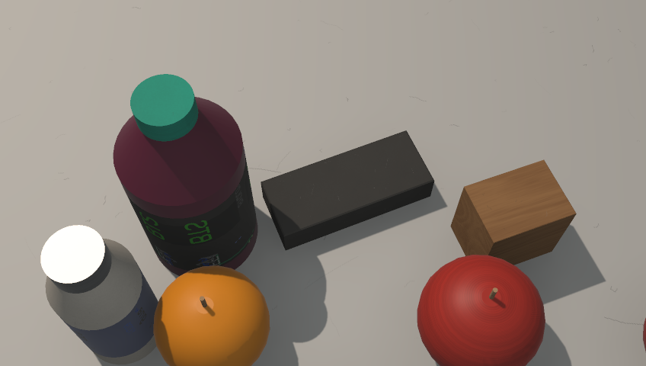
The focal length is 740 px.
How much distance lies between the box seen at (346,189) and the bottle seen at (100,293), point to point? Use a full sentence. As the crow flies, the box seen at (346,189) to the bottle seen at (100,293) is 0.168 m.
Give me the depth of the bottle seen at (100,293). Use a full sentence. Measured from the camera, the bottle seen at (100,293) is 0.359 m away.
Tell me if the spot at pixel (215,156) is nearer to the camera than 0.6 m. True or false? True.
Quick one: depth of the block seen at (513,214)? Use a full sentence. In camera coordinates, the block seen at (513,214) has a depth of 0.419 m.
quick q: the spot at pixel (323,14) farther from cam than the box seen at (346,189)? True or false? True.
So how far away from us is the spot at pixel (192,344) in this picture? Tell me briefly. The depth of the spot at pixel (192,344) is 0.382 m.
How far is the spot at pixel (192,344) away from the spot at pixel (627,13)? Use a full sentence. Measured point to point, the spot at pixel (192,344) and the spot at pixel (627,13) are 0.407 m apart.
